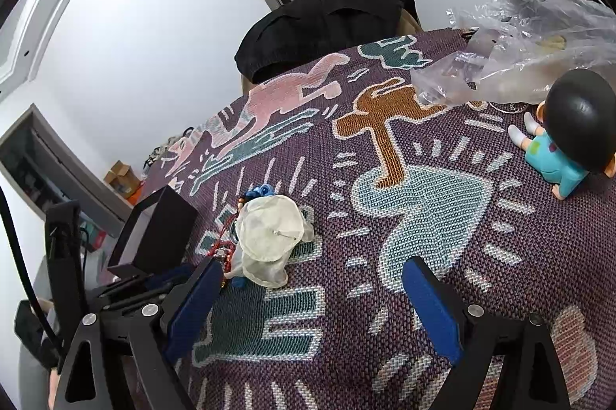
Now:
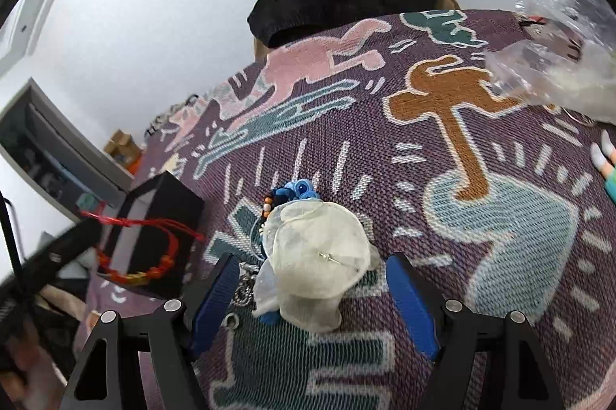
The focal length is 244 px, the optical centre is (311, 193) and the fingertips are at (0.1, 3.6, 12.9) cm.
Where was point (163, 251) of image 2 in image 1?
[163, 249]
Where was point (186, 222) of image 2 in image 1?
[182, 227]
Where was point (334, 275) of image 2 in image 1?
[280, 244]
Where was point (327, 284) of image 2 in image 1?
[276, 251]
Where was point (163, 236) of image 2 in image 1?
[162, 239]
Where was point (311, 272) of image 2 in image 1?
[265, 244]
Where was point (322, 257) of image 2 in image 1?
[273, 233]
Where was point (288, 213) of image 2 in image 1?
[252, 206]
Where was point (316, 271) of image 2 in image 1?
[269, 243]
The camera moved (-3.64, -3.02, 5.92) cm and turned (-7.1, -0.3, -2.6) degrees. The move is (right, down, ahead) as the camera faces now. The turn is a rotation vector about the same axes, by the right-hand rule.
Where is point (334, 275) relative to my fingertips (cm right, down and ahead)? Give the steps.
Same point in image 1: (280, 244)
Lens distortion: small
Corrected for the turn = (280, 244) rotated by (7.1, 0.3, 2.6) degrees = (280, 212)
Shift in y = 212 - 275 = -63 px
Pixels from centre = 212 - 193 = 19 px
Depth = (focal length · move down - pixels from centre · move ahead) / shift = (244 · (-3.02) - 19 · 5.92) / (-63) = (-736.88 - 112.48) / (-63) = -849.36 / (-63) = 13.5 cm
Right of the camera ≈ 1.3 cm
Down from the camera ≈ 4.7 cm
From the fingertips = (right, down, depth) - fingertips = (1.3, 4.7, 13.5) - (0.1, 3.6, 12.9) = (1.2, 1.1, 0.6) cm
Is that point where the fingertips would close? maybe
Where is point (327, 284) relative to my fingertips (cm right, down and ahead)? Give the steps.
Same point in image 1: (276, 251)
Lens distortion: small
Corrected for the turn = (276, 251) rotated by (7.1, 0.3, 2.6) degrees = (276, 218)
Shift in y = 218 - 284 = -66 px
Pixels from centre = 218 - 193 = 25 px
Depth = (focal length · move down - pixels from centre · move ahead) / shift = (244 · (-3.02) - 25 · 5.92) / (-66) = (-736.88 - 148) / (-66) = -884.88 / (-66) = 13.4 cm
Right of the camera ≈ 1.0 cm
Down from the camera ≈ 5.3 cm
From the fingertips = (right, down, depth) - fingertips = (1.0, 5.3, 13.4) - (0.1, 3.6, 12.9) = (0.9, 1.7, 0.5) cm
Is that point where the fingertips would close? maybe
